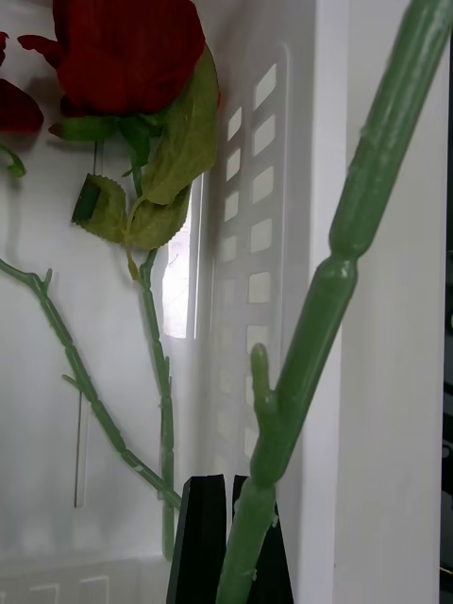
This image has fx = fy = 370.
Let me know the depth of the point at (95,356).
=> 21.3 centimeters.
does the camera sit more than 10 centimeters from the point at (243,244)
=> Yep.
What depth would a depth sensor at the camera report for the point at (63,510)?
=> 20.6 centimeters.
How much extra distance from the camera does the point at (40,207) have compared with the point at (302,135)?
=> 5.4 centimeters.
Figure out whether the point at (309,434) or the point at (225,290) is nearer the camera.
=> The point at (309,434).
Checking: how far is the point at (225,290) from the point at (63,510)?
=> 15.4 centimeters.
